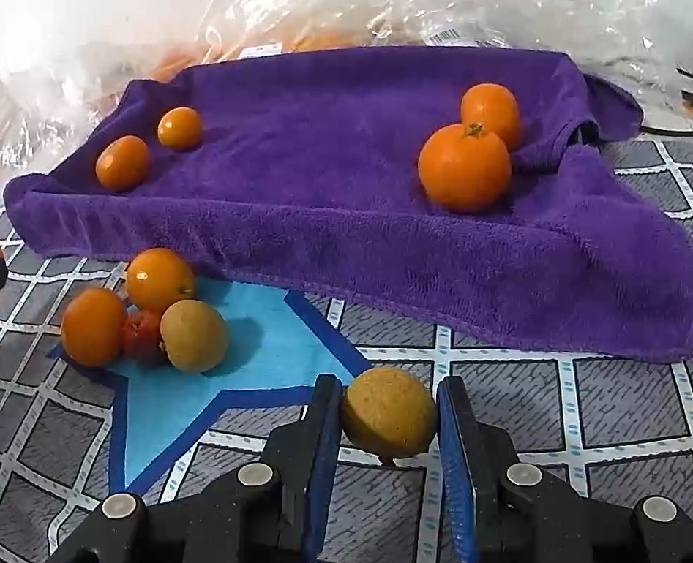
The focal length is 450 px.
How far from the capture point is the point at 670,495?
0.315ft

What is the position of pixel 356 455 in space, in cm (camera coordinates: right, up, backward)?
(0.2, -5.4, -13.4)

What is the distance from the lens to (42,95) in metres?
0.380

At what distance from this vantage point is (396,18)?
1.127 ft

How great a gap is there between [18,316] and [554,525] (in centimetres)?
28.6

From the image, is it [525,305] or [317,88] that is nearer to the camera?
[525,305]

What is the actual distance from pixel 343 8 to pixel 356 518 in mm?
414

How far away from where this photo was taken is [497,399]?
5.39 inches

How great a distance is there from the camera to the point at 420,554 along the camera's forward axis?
0.347 feet

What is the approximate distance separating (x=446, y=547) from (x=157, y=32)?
0.610 meters

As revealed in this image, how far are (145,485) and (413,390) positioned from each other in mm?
101

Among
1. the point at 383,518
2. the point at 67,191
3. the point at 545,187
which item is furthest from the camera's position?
the point at 67,191

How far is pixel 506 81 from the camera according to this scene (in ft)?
0.882

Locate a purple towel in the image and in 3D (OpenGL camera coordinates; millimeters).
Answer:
[323,187], at (-13, 50, -236)

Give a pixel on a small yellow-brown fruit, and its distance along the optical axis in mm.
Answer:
(390,414), 106 mm

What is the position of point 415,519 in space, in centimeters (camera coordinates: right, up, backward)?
(1.8, -6.8, -11.4)

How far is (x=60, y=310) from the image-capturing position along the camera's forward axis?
0.711 feet

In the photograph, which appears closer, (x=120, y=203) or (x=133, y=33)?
(x=120, y=203)

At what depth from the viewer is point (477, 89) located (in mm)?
213
